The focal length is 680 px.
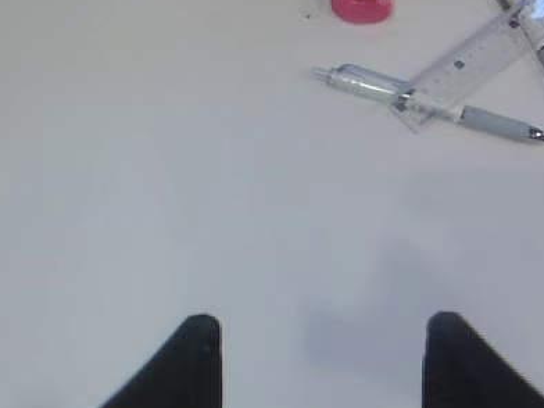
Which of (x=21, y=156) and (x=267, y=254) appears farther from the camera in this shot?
(x=21, y=156)

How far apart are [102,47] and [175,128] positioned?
0.08 m

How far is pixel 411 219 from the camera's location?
379mm

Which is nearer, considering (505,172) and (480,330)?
(480,330)

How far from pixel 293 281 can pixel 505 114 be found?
6.63 inches

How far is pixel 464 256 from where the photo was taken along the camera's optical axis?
1.211ft

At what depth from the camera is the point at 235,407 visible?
13.25 inches

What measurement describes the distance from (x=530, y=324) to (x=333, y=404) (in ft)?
0.37

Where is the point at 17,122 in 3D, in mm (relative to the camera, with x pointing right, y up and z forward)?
(-148, 48, 410)

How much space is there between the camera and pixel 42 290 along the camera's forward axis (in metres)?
0.36

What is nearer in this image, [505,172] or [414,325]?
[414,325]

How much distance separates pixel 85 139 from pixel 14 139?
40 millimetres

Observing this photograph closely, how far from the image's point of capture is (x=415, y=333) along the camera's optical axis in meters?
0.35

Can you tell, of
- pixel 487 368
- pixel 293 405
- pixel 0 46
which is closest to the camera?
pixel 487 368

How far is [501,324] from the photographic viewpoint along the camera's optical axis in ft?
1.16

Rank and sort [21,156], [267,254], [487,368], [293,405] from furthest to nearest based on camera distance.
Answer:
[21,156], [267,254], [293,405], [487,368]

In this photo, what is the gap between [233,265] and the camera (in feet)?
1.21

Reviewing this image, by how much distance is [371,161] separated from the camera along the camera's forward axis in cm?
39.6

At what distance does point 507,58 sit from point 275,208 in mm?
174

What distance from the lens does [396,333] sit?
351mm

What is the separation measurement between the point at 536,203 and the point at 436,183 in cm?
5.7

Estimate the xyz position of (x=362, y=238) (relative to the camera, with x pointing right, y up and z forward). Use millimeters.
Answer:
(50, -19, 374)

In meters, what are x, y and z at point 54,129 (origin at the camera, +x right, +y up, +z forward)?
(-0.126, 0.044, 0.407)
